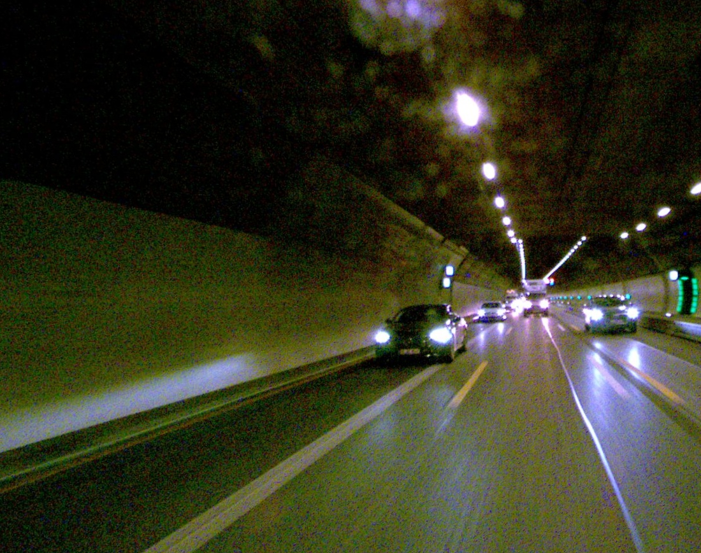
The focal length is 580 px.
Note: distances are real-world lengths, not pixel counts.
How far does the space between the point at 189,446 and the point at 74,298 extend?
2.54 metres

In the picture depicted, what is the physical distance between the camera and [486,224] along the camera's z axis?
2697cm

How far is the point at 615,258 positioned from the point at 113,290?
54.3 meters

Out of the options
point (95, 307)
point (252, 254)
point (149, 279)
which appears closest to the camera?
point (95, 307)

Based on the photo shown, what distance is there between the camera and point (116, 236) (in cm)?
962

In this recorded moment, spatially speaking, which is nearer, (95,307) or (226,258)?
(95,307)

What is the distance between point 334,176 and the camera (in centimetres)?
1494

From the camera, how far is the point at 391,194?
61.3 ft

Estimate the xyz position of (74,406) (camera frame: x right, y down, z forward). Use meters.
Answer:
(-3.16, 1.63, 8.63)

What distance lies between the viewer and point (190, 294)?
37.4ft

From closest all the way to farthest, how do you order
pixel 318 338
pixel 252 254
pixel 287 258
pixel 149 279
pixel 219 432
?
pixel 219 432 < pixel 149 279 < pixel 252 254 < pixel 287 258 < pixel 318 338

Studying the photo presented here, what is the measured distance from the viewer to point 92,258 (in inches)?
367

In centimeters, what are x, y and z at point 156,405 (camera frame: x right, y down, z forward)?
(-262, 192, 987)

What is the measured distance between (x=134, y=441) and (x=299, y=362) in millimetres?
6669

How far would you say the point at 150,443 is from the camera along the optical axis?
27.1 feet

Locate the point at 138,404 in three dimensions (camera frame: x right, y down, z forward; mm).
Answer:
(-2759, 1836, 9583)

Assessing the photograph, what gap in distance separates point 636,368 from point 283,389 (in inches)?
290

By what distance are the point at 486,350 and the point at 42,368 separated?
12.4 m

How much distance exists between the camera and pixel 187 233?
11120 millimetres

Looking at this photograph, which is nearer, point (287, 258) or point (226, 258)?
point (226, 258)

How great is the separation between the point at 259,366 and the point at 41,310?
5.05 meters

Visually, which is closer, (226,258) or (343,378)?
(226,258)

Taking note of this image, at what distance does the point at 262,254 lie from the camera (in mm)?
13751
